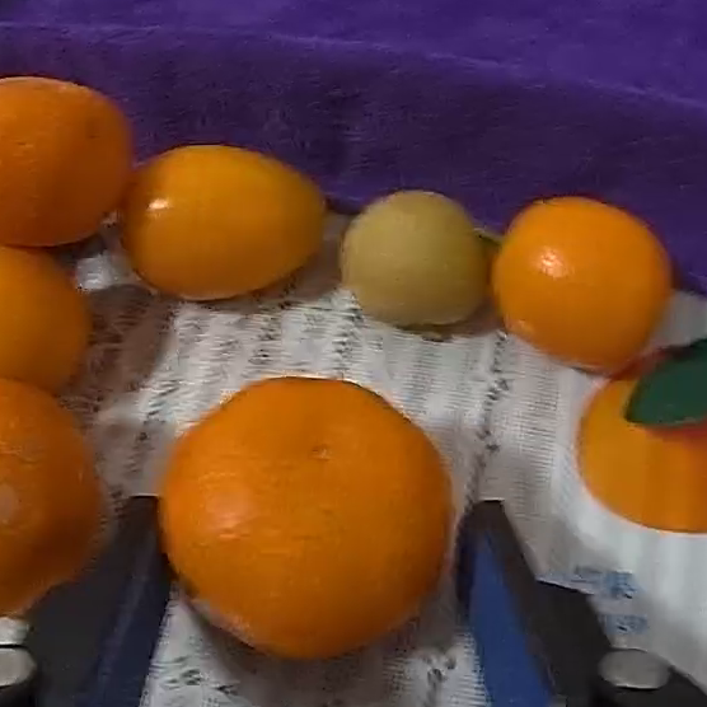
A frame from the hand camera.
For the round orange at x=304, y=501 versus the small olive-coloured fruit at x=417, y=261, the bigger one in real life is the round orange.
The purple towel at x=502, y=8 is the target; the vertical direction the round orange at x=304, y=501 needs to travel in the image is up.
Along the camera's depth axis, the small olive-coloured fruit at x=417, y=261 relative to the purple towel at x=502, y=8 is closer.
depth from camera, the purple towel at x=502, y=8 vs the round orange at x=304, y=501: farther
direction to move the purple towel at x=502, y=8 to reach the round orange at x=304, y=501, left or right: left
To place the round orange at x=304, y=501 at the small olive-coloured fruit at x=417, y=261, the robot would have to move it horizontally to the right in the image.
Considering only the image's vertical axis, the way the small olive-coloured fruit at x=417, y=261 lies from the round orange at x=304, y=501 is up.
